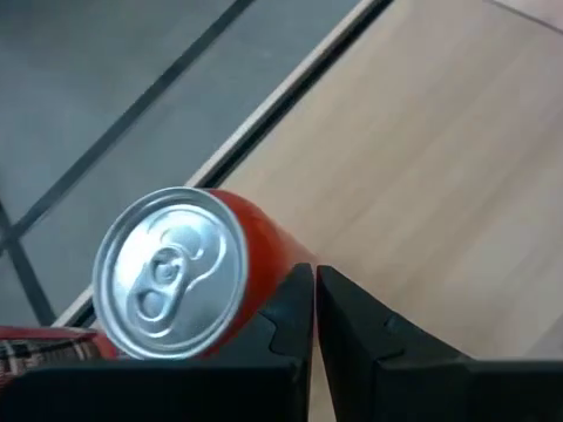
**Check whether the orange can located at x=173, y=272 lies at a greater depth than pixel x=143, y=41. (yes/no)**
No

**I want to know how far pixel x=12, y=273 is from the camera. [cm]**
148.2 cm

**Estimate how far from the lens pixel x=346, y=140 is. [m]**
0.244 m

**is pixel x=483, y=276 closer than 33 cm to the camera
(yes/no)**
Yes

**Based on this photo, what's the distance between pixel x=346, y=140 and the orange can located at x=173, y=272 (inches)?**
6.4 in

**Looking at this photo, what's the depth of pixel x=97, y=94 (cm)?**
164.0 cm

